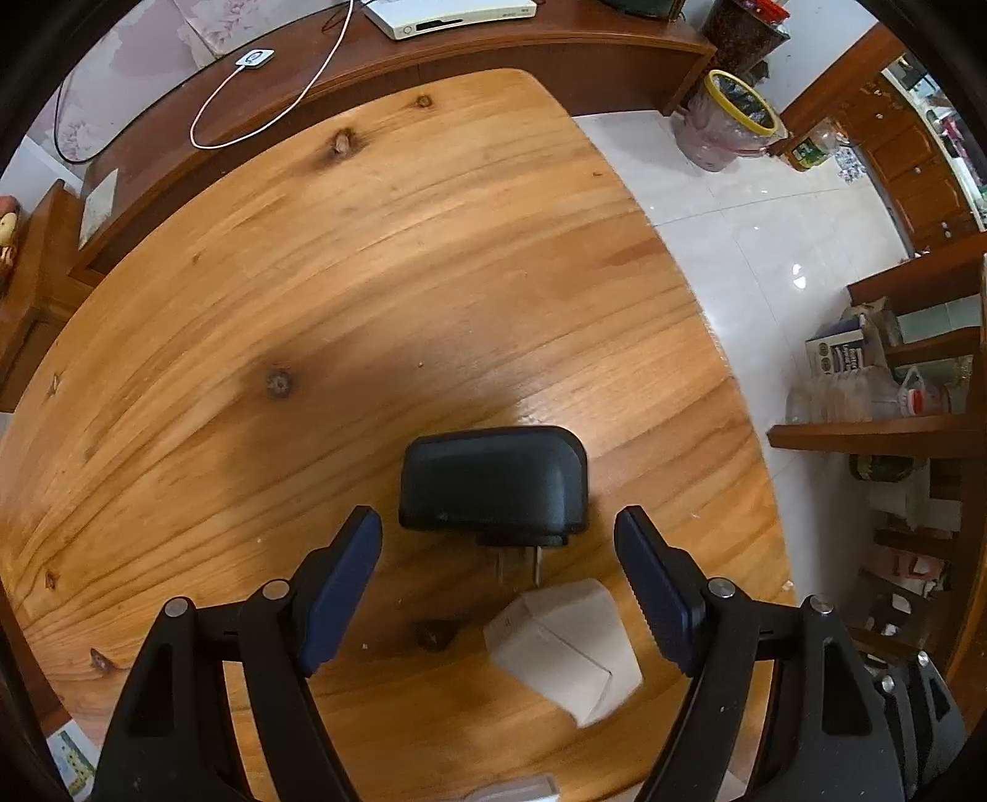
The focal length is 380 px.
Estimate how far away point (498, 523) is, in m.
0.11
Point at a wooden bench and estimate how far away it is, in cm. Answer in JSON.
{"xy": [371, 278], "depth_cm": 13.0}
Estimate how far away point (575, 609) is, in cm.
10.9
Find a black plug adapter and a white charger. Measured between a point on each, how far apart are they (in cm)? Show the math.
Black plug adapter: at (494, 479), depth ≈ 10.7 cm
White charger: at (565, 648), depth ≈ 10.6 cm
Difference in the image plane ≈ 6.3 cm
Depth difference = 10.7 − 10.6 = 0.1 cm
Distance = √(difference in the image plane² + depth difference²) = √(6.3² + 0.1²) = 6.3 cm
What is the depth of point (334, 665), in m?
0.12
